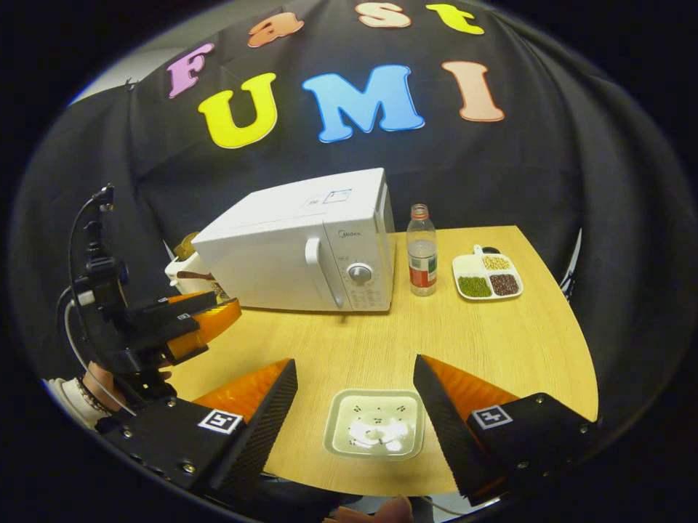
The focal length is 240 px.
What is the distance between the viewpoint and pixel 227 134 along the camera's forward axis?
66.3 cm

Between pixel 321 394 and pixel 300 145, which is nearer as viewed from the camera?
pixel 321 394

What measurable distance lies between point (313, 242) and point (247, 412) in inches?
12.58

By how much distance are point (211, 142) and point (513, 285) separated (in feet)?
3.612

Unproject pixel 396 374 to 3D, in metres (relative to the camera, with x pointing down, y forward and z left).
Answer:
(0.220, 0.352, -0.081)

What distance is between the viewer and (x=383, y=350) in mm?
402

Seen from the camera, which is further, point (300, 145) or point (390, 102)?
point (300, 145)

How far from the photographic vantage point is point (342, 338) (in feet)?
1.466

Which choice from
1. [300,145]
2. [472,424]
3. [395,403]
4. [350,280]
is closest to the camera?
[472,424]

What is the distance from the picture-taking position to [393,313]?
472 mm

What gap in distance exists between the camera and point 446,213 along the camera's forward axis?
750mm

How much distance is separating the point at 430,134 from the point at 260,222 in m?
0.596

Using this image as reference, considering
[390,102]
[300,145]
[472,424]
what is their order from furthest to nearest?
[300,145]
[390,102]
[472,424]

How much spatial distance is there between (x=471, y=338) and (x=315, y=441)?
346 mm

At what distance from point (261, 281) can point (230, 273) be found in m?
0.085

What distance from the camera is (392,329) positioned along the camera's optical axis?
438 millimetres

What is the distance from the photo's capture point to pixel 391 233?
52.0 centimetres

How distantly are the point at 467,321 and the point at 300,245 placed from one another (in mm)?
358

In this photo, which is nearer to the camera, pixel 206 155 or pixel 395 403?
pixel 395 403

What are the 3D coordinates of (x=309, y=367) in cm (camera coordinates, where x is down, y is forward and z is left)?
(23.1, 40.0, 7.7)

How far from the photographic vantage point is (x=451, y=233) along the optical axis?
671 millimetres

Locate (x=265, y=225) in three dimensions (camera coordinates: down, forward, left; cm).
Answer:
(-7.4, 39.6, 15.1)

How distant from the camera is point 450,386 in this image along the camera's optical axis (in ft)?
0.329
